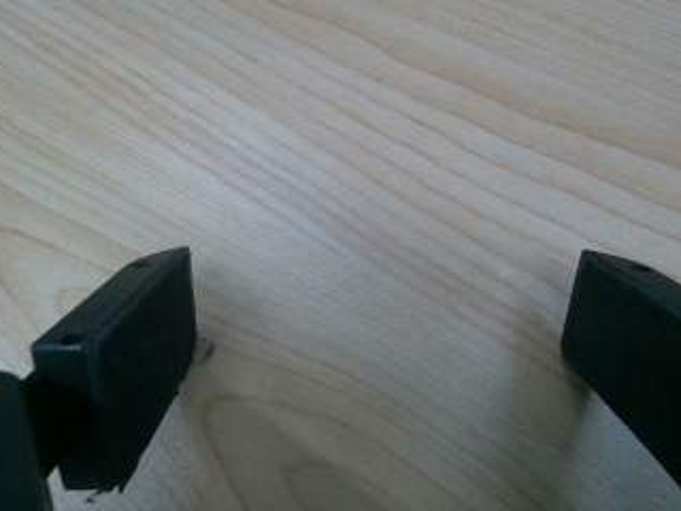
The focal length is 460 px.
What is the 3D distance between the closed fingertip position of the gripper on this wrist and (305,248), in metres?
0.018

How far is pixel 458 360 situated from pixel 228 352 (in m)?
0.051

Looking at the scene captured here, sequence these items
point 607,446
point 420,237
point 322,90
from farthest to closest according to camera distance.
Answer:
point 322,90 > point 420,237 > point 607,446

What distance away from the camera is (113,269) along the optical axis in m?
0.111

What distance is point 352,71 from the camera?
0.142 m

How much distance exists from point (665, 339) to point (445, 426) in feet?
0.146

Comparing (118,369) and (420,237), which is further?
(420,237)

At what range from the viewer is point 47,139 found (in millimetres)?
130

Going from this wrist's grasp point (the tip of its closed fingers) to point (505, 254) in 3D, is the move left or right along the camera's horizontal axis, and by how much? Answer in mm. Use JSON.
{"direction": "right", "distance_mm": 33}

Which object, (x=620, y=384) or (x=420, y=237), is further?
(x=420, y=237)

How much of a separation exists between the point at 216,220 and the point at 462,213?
6.3 cm

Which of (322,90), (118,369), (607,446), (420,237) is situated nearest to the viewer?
(118,369)

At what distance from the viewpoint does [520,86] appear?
0.457 ft

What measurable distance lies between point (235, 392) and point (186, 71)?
100 mm

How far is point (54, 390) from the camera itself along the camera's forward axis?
60mm

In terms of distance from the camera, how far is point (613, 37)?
15.0 cm

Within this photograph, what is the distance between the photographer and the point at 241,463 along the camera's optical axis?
92 mm

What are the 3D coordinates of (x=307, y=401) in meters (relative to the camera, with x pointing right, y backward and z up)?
(-0.007, -0.098, -0.031)

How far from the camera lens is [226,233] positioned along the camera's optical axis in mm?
116

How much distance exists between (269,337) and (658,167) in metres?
0.113

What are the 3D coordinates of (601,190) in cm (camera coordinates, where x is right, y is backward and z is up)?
(6.9, -12.2, 1.7)

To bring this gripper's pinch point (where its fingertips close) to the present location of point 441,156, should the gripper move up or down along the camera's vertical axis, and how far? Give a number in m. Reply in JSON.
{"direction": "up", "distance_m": 0.034}

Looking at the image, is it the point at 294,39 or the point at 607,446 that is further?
the point at 294,39

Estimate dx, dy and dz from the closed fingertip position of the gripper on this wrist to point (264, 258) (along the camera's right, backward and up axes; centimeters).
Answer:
(-2.6, 0.0, 0.6)

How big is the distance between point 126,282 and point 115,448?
26mm

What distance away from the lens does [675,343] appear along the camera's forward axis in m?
0.065

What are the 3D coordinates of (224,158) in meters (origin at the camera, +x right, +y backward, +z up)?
(-0.032, -0.127, 0.027)
